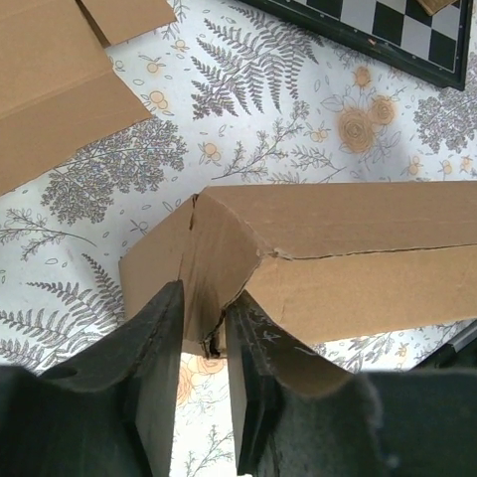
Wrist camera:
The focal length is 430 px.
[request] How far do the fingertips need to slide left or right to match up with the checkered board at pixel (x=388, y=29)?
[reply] 172 millimetres right.
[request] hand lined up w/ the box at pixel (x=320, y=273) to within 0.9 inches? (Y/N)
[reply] N
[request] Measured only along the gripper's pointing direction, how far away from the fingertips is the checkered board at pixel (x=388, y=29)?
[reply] Looks like 336 millimetres.
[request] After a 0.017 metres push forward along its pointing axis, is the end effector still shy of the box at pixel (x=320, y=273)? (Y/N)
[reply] Y
